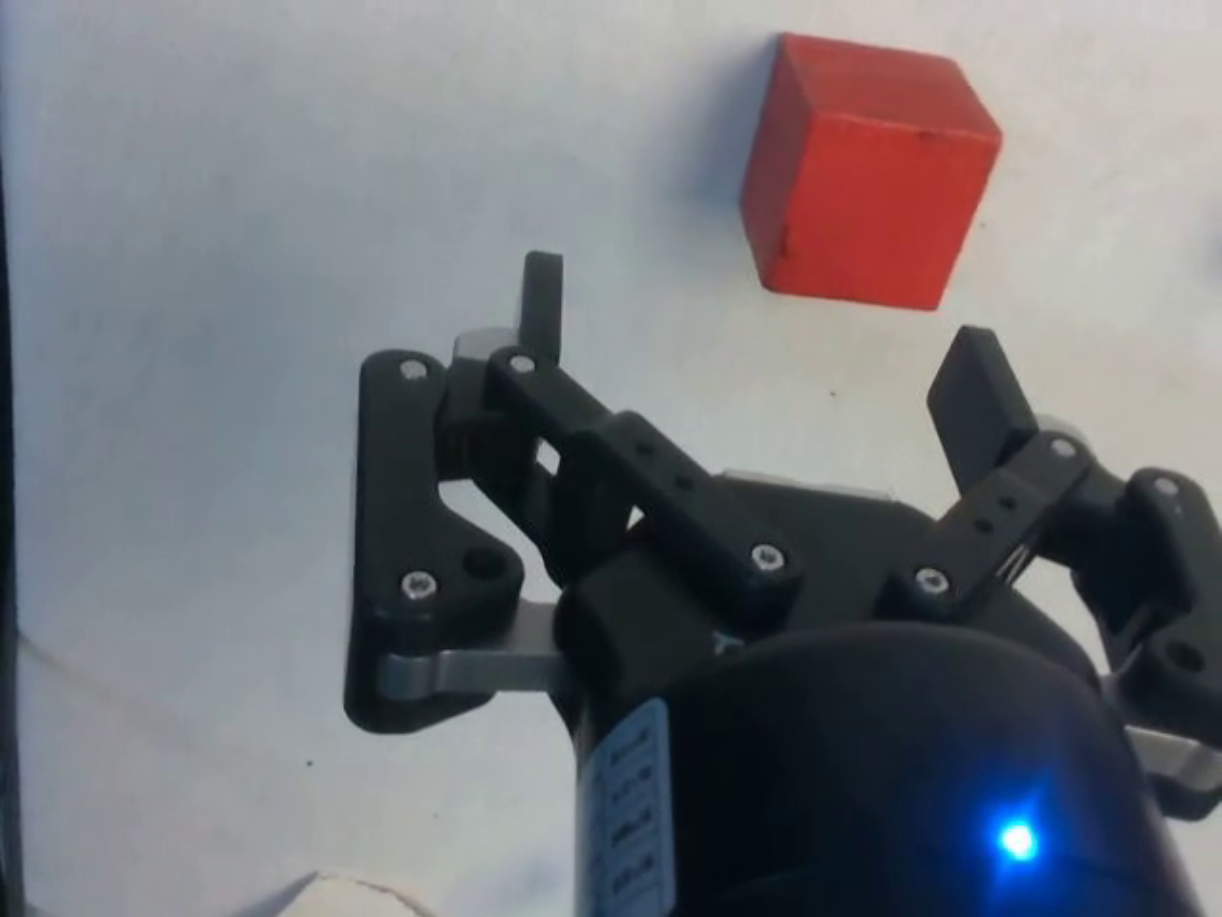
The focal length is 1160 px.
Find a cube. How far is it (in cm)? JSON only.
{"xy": [871, 169], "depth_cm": 28.5}
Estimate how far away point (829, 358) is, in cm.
38.4
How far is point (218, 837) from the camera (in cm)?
55.5
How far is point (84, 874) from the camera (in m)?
0.572
